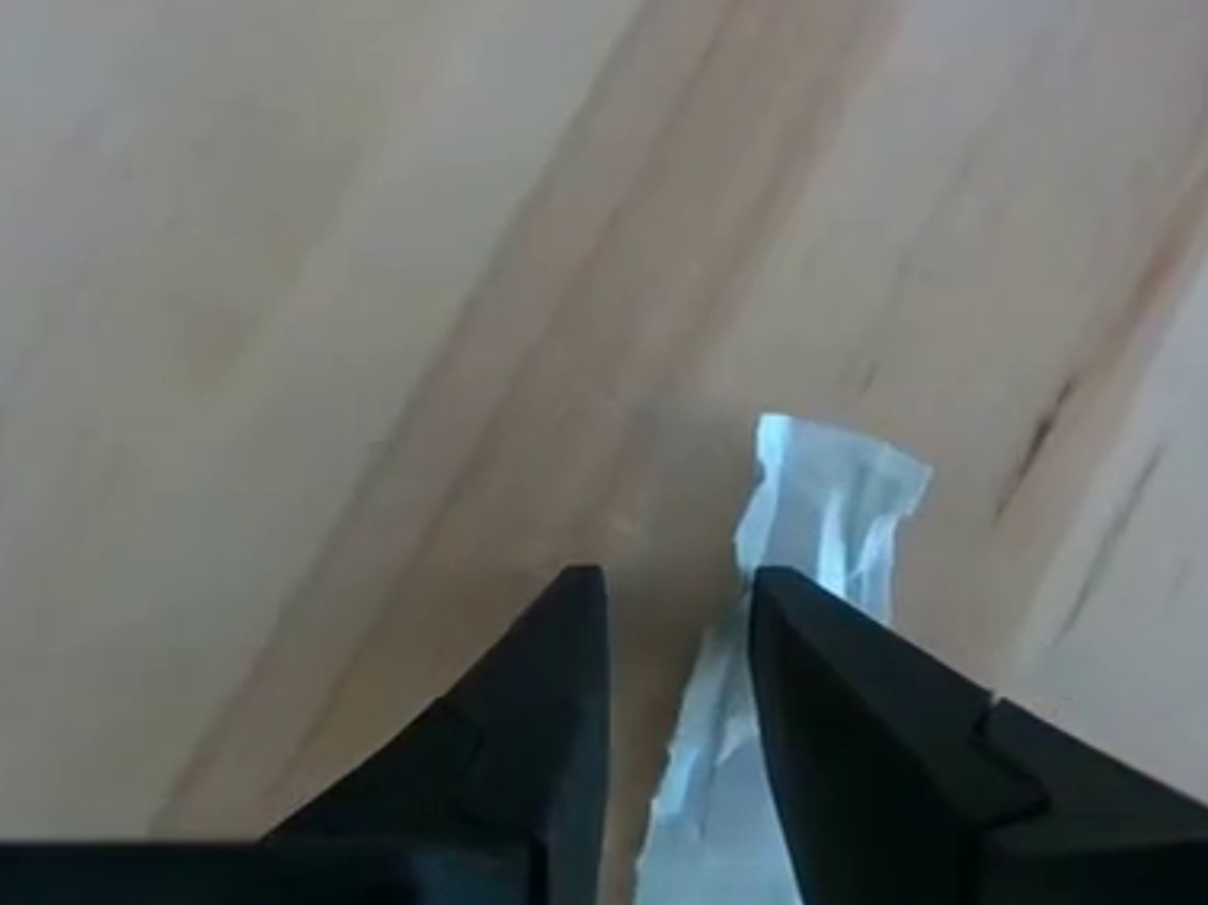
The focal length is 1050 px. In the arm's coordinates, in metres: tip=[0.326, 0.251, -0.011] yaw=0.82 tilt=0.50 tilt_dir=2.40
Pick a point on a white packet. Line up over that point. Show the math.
White packet: pixel (717, 839)
Spot straight below the gripper: (708, 629)
Gap right in the image ≈ 0.001 m
Gap up in the image ≈ -0.021 m
Image right, in the arm's axes = (cos(yaw), sin(yaw)) = (cos(0.82), sin(0.82)) = (0.682, 0.731)
Image up, in the arm's axes = (-sin(yaw), cos(yaw)) = (-0.731, 0.682)
Move = gap right × image right + gap up × image up = 0.001 × (0.682, 0.731) + (-0.021) × (-0.731, 0.682) = (0.016, -0.014) m
Goal = tip + move = (0.326, 0.251) + (0.016, -0.014) = (0.342, 0.237) m
Length of the move = √(0.016² + (-0.014)²) = 0.021 m
Already lined up (within 0.02 m)? 0.021 ≥ 0.02, so no
